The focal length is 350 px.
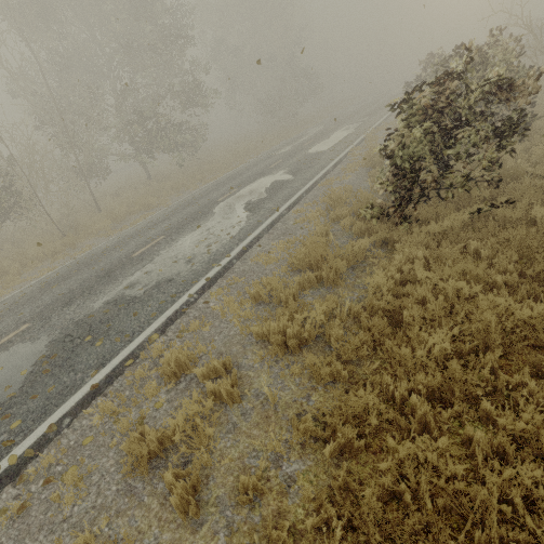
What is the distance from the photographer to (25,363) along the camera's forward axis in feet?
20.4

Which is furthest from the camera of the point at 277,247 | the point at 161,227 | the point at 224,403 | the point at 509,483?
the point at 161,227

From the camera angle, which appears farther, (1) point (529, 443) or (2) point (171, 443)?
(2) point (171, 443)

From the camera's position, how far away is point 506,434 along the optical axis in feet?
11.0

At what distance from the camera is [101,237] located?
15.1 meters

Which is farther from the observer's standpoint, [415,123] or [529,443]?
[415,123]

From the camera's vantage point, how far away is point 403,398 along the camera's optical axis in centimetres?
405

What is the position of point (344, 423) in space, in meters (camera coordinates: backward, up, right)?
(-3.92, -1.69, 0.79)

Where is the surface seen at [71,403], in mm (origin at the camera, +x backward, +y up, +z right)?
(-5042, -2011, -3055)

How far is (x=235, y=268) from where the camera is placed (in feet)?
27.3

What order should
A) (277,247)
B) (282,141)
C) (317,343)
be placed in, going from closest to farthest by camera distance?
(317,343) → (277,247) → (282,141)

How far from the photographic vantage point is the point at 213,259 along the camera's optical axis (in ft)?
29.0

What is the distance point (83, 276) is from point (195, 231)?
361 centimetres

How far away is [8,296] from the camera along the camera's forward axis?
34.2 ft

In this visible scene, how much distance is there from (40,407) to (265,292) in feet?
13.3

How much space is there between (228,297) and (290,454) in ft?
11.7

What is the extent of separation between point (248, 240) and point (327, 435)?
635 cm

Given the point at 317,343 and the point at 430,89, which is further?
the point at 430,89

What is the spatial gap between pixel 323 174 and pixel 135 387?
37.9ft

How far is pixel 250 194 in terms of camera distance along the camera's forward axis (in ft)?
45.5

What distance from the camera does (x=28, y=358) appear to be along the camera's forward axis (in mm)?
6371

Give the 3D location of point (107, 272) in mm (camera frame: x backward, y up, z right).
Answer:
(-9699, -5, -4781)

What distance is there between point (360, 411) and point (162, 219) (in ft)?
40.2
